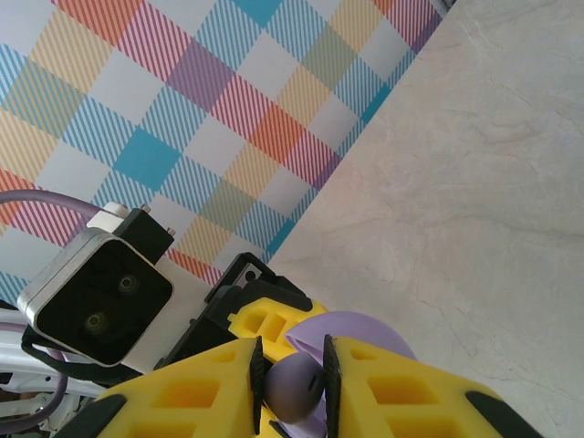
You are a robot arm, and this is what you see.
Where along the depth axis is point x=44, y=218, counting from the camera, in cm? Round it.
61cm.

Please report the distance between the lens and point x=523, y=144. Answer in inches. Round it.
16in.

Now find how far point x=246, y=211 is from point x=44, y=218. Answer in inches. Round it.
14in.

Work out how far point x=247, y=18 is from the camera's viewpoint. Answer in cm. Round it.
61cm.

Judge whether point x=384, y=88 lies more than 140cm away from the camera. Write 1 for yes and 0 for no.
0

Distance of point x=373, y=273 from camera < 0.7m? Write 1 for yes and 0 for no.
1

